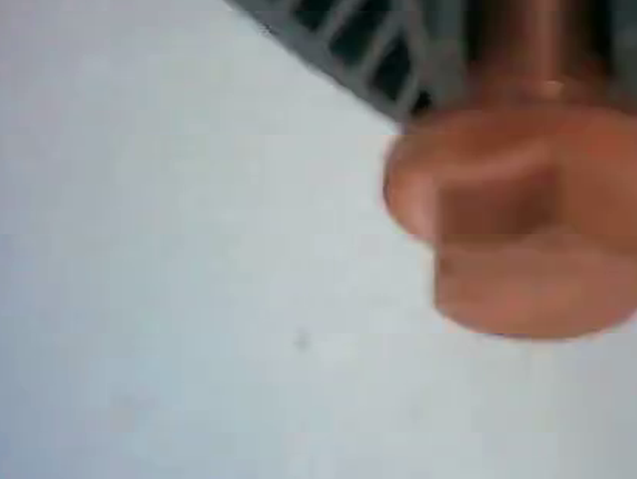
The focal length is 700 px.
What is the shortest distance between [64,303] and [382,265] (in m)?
0.070

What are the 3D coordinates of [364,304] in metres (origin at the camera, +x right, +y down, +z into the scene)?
(0.010, 0.014, 0.153)

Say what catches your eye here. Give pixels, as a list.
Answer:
- copper-coloured bolt (540, 222)

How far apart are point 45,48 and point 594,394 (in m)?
0.137

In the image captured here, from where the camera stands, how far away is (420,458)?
16.6 cm

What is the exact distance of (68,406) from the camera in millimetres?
168

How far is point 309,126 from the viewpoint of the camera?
141mm

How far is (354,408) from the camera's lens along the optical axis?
0.162m

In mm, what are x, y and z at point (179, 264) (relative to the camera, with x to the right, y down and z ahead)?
(-30, 5, 153)

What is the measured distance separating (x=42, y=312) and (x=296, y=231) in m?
0.060

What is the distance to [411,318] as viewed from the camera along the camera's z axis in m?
0.153

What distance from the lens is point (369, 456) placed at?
16.7cm

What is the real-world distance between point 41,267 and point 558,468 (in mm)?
128

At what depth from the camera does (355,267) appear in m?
0.150

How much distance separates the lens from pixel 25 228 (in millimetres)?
152
